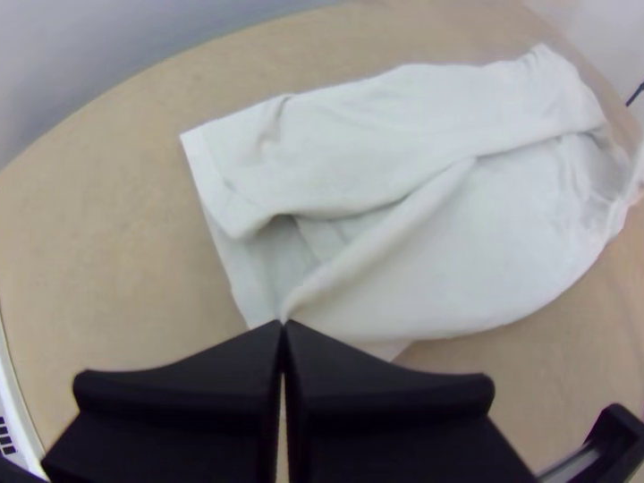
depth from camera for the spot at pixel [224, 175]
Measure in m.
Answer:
Estimated at 0.22 m.
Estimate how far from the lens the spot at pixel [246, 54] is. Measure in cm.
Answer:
The spot at pixel [246, 54] sits about 29 cm away.
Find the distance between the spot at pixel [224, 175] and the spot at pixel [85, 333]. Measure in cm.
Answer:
That's roughly 16 cm.
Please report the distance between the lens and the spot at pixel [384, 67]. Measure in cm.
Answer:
The spot at pixel [384, 67] sits about 30 cm away.
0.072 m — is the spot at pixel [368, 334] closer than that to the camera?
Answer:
No.
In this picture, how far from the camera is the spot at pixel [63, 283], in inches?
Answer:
It's 7 in away.
